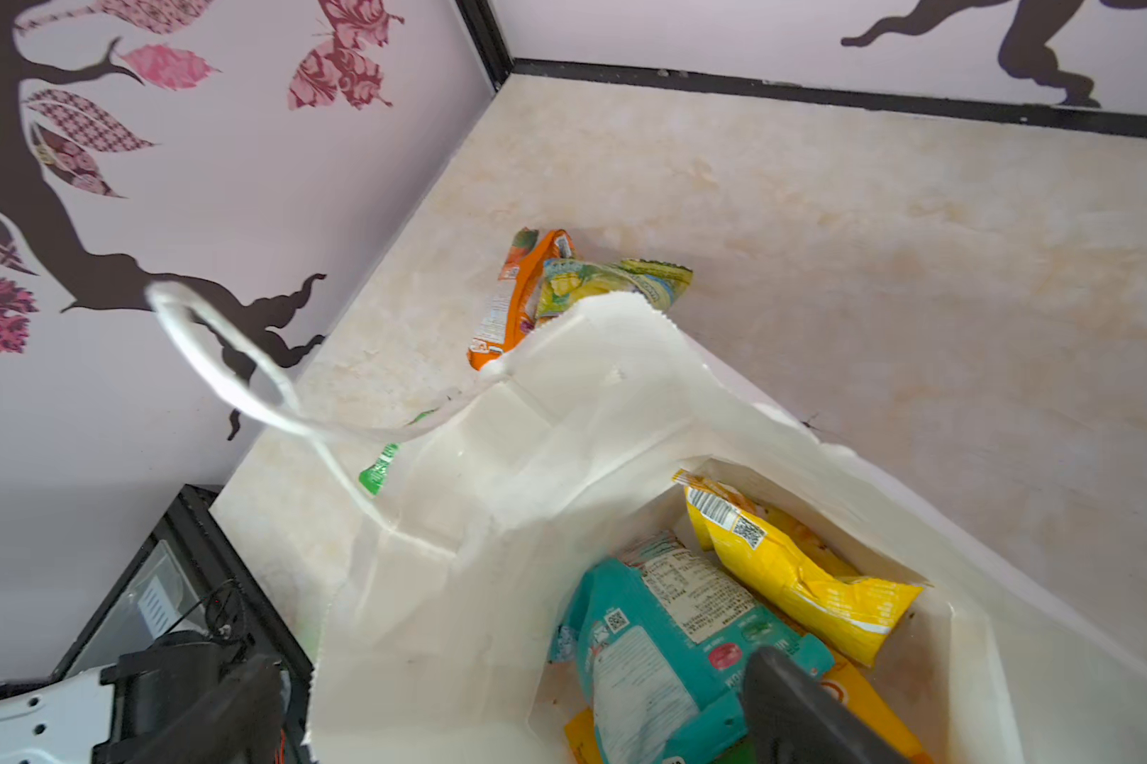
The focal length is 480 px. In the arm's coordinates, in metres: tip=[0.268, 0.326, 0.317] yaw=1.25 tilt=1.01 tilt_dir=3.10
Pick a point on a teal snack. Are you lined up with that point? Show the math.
Teal snack: pixel (653, 656)
Spot straight below the gripper: (659, 669)
Gap right in the picture ≈ -0.003 m
Gap up in the picture ≈ 0.006 m
Picture right, in the arm's axes = (cos(yaw), sin(yaw)) = (cos(1.25), sin(1.25)) = (0.315, 0.949)
Picture up, in the arm's axes = (-sin(yaw), cos(yaw)) = (-0.949, 0.315)
Move = gap right × picture right + gap up × picture up = -0.003 × (0.315, 0.949) + 0.006 × (-0.949, 0.315) = (-0.007, -0.001) m
New position = tip + move = (0.268, 0.326) + (-0.007, -0.001) = (0.261, 0.325) m
Distance to move = √((-0.007)² + (-0.001)²) = 0.007 m
Lined up (within 0.02 m)? 0.007 < 0.02, so yes
